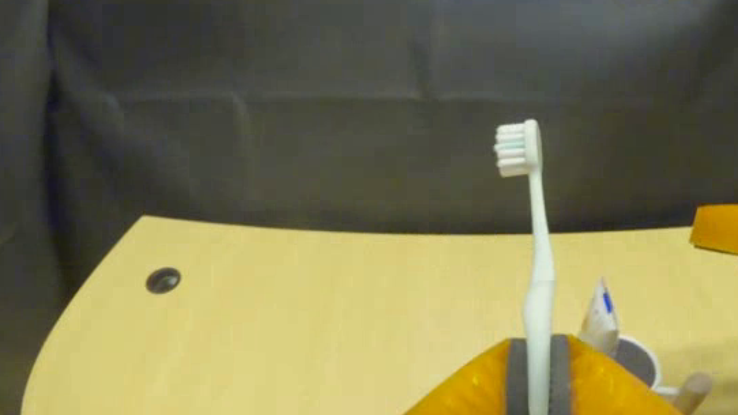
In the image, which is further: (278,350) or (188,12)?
(188,12)

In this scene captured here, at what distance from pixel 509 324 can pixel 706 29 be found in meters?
0.58

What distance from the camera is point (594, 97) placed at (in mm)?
575

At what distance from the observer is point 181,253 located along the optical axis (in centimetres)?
66.9

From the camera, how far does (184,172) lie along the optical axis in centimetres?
83.3

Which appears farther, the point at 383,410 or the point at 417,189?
the point at 417,189

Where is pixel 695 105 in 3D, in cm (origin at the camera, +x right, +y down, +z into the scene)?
(51.3, -18.1, 52.5)

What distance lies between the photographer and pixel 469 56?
61.4 centimetres

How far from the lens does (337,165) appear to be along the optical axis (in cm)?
75.1

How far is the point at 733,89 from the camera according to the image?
487 mm

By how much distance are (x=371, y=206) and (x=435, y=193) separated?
0.388 feet

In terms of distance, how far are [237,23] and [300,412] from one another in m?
0.66

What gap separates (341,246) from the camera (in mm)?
688

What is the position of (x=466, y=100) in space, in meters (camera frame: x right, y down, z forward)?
(0.148, -0.191, 0.645)

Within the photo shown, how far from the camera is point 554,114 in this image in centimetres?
61.0

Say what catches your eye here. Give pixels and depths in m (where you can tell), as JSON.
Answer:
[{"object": "white toothpaste tube", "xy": [601, 314]}, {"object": "white cup", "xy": [640, 361], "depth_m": 0.294}, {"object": "white plastic toothbrush", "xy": [541, 302]}]

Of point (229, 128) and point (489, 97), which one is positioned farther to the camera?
point (229, 128)

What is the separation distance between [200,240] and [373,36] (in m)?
0.47
